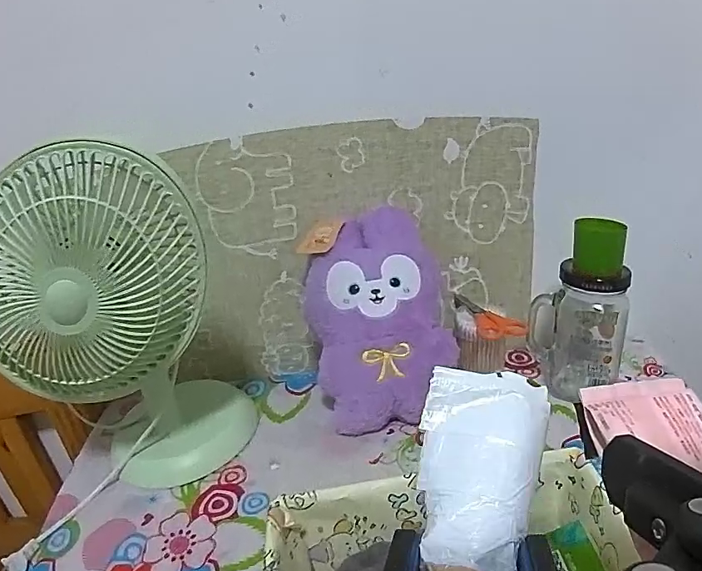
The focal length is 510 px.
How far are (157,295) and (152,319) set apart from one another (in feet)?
0.068

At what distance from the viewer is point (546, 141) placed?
1.745 ft

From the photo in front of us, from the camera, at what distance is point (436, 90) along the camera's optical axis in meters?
0.515

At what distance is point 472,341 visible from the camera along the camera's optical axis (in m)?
0.524

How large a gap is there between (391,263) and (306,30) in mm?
268

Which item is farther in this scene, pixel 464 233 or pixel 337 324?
pixel 464 233

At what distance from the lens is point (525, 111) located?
1.710 ft

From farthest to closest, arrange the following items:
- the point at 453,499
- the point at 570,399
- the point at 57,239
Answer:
the point at 570,399, the point at 57,239, the point at 453,499

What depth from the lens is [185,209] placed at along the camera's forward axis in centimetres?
36.4

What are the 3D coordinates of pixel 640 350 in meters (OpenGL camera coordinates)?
(0.366, -0.070, -0.573)

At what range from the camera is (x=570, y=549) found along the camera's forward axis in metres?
0.230

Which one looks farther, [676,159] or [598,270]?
[676,159]

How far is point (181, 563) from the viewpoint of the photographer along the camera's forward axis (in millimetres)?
356

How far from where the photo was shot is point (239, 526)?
0.388m

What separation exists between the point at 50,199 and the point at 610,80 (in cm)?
55.5

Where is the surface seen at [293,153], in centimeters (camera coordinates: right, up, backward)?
(-6.5, 14.3, -53.8)

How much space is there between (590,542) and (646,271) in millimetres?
458

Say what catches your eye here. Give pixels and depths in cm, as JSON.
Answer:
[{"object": "flat pink packet", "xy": [659, 421], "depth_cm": 12.2}, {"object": "white plastic-wrapped packet", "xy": [482, 463], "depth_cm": 11.1}, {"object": "green fan", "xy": [80, 295], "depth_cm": 33.6}, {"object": "pale printed fabric basket", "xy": [292, 523], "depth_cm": 27.1}, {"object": "purple plush", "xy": [375, 322], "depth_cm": 47.7}, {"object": "green cup", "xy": [600, 246], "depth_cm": 43.6}]
